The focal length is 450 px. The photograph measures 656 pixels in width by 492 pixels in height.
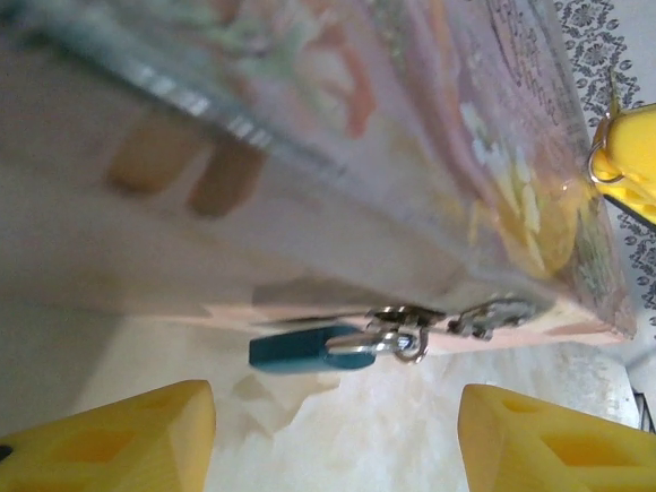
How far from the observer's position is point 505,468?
7.1cm

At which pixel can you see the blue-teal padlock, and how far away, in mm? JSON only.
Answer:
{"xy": [304, 348], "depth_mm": 102}

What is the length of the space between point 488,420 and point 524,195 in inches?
1.84

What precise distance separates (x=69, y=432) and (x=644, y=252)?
0.730 meters

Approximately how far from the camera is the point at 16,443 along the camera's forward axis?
0.066 meters

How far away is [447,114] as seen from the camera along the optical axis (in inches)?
2.75

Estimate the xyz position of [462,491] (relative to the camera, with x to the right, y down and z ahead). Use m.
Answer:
(0.063, 0.115, 0.206)

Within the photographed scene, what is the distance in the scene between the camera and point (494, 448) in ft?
0.247

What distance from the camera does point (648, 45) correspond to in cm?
58.4

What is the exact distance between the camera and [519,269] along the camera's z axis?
0.079 metres

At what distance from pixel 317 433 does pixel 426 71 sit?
12.1 centimetres

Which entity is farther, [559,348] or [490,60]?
[559,348]

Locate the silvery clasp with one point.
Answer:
[414, 328]

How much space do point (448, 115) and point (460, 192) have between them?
1.3 cm

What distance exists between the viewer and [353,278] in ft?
0.215

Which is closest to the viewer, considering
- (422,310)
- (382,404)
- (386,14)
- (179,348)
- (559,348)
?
(386,14)

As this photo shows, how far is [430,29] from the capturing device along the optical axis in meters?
0.074

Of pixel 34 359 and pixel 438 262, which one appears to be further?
pixel 34 359

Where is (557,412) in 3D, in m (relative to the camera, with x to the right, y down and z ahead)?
(0.040, 0.029, 0.076)
